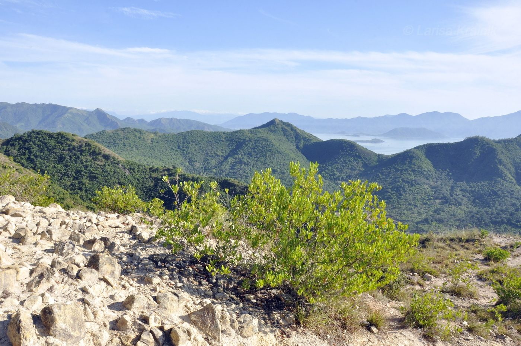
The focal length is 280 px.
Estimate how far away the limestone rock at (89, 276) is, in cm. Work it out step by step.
Opposite edges: (77, 275), (98, 275)
Actual size ≈ 27.3 cm
Size in pixels = 98 − 77 = 21 px
Depth = focal length × actual size ÷ size in pixels = 280 × 27.3 ÷ 21 = 364.0 cm
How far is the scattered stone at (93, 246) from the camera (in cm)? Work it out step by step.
Opposite edges: (83, 242), (104, 249)
Actual size ≈ 36.5 cm
Size in pixels = √((104 − 83)² + (249 − 242)²) = 22 px
Depth = focal length × actual size ÷ size in pixels = 280 × 36.5 ÷ 22 = 464.5 cm
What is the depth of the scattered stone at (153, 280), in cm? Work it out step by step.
Opposite edges: (144, 277), (161, 281)
Actual size ≈ 24.7 cm
Size in pixels = √((161 − 144)² + (281 − 277)²) = 17 px
Depth = focal length × actual size ÷ size in pixels = 280 × 24.7 ÷ 17 = 406.8 cm
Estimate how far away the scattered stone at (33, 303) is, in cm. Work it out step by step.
Opposite edges: (22, 304), (42, 304)
Actual size ≈ 21.1 cm
Size in pixels = 42 − 22 = 20 px
Depth = focal length × actual size ÷ size in pixels = 280 × 21.1 ÷ 20 = 295.4 cm
